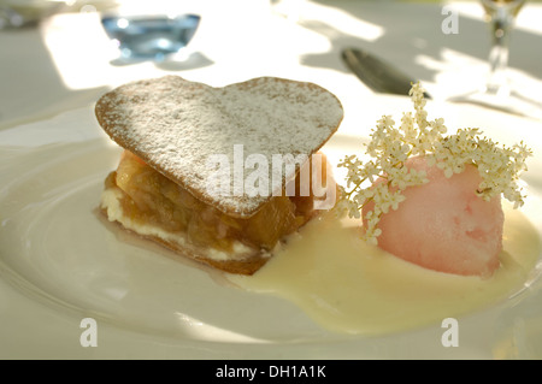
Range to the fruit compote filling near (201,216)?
About 14.6 in
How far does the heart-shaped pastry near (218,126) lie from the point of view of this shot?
About 15.0 in
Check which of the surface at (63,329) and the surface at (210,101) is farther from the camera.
The surface at (210,101)
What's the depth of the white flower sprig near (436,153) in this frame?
About 13.9 in
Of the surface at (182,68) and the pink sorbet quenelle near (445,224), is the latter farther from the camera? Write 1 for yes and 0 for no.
0
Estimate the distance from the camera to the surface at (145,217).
About 15.1 in
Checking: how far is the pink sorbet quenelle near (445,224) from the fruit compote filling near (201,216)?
About 3.3 in
